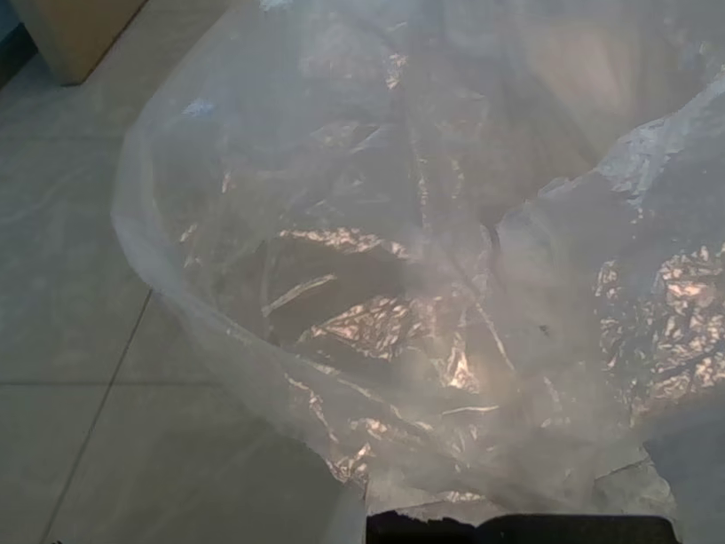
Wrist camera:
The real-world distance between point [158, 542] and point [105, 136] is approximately 900 mm.
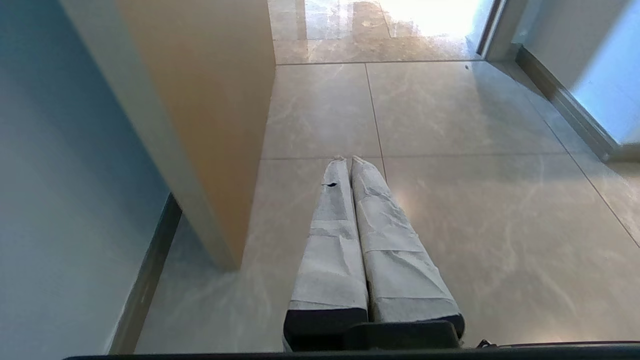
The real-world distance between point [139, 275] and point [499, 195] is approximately 939 mm.
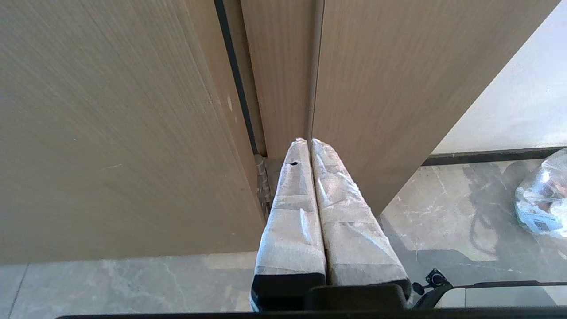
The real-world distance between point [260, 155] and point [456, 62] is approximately 264 mm.
